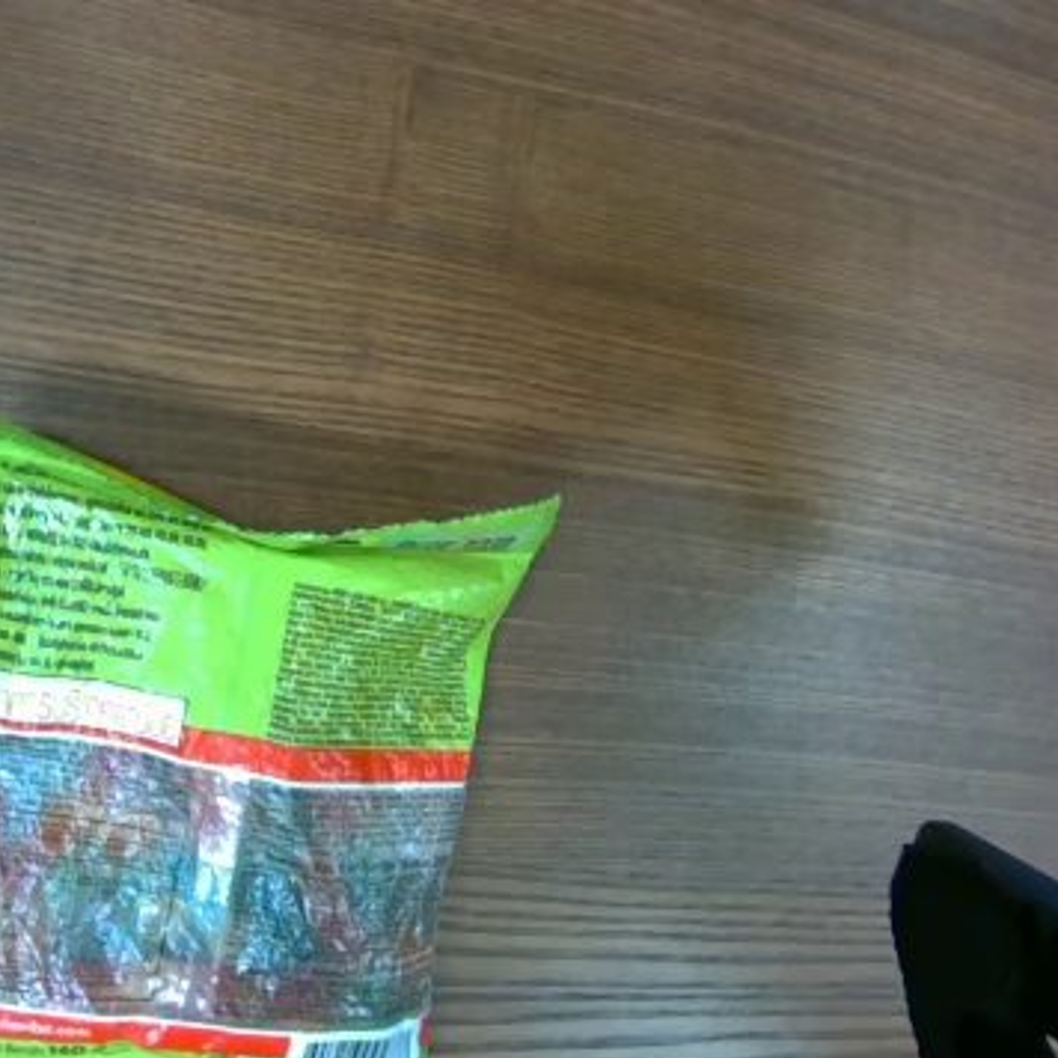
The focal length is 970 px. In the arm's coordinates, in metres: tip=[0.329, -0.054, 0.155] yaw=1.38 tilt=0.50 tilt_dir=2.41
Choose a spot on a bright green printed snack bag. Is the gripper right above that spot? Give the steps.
Bright green printed snack bag: at (221, 673)
Where the gripper would land: (256, 657)
Gap right in the picture ~ -0.007 m
Gap up in the picture ~ -0.003 m
Picture right, in the arm's axes = (cos(yaw), sin(yaw)) = (cos(1.38), sin(1.38)) = (0.190, 0.982)
Picture up, in the arm's axes = (-sin(yaw), cos(yaw)) = (-0.982, 0.190)
Move = gap right * picture right + gap up * picture up = -0.007 * (0.190, 0.982) + (-0.003) * (-0.982, 0.190) = (0.002, -0.007) m
Goal = tip + move = (0.329, -0.054) + (0.002, -0.007) = (0.331, -0.061) m
Distance to move = sqrt(0.002**2 + (-0.007)**2) = 0.007 m
Lined up (within 0.02 m)? 0.007 < 0.02, so yes
